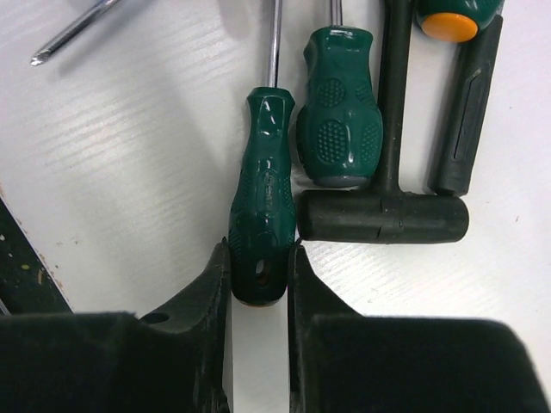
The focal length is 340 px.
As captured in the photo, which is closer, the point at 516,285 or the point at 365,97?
the point at 365,97

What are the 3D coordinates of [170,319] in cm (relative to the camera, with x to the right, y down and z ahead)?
(-2.3, 2.4, 7.2)

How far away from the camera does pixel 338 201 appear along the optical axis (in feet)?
0.44

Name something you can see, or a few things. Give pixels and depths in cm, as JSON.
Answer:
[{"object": "screwdriver", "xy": [263, 184], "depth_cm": 12.7}, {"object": "black T-shaped bar", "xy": [383, 216], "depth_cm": 13.8}, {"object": "stubbier green handle", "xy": [340, 129], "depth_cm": 12.3}]

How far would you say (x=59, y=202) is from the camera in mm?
136

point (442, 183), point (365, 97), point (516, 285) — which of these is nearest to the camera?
point (365, 97)

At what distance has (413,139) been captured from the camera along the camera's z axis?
15.5 centimetres

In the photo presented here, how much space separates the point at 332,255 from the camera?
15.8 centimetres

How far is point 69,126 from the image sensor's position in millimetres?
133

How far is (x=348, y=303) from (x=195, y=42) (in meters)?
0.13

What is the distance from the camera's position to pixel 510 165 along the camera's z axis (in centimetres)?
16.6

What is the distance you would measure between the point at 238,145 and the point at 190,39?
47 mm

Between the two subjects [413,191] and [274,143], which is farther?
[413,191]

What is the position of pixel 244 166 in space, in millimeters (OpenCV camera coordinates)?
(-13, -16, 131)

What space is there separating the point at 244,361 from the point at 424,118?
0.14 metres

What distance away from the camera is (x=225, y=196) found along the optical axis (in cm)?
14.6

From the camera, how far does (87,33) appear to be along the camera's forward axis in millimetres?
130

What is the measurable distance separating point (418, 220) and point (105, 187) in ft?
0.43
